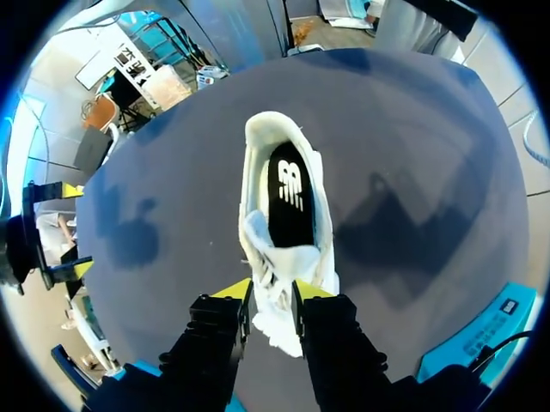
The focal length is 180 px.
**Question:** the surface at (x=127, y=237) or the surface at (x=347, y=264) nearer to camera
**Answer:** the surface at (x=347, y=264)

**Question:** Is the surface at (x=253, y=191) in front of the surface at (x=311, y=69), as seen from the camera? Reply YES or NO.
**Answer:** YES

**Question:** Compared with the surface at (x=377, y=125), is the surface at (x=185, y=256) closer to the camera? Reply YES or NO.
**Answer:** NO

**Question:** Please give distance of the surface at (x=253, y=191) from the surface at (x=311, y=69). Report lengths in inches.
**Answer:** 10.5 inches

**Question:** Find the real distance, not the image one, between the surface at (x=272, y=357) and the surface at (x=127, y=237). Report lengths in inches.
**Answer:** 15.5 inches

**Question:** The surface at (x=185, y=256) and the surface at (x=377, y=125): distance in inches?
**Answer:** 15.0 inches

**Question:** Depth to the surface at (x=272, y=357), please. Report lengths in inches.
**Answer:** 9.2 inches

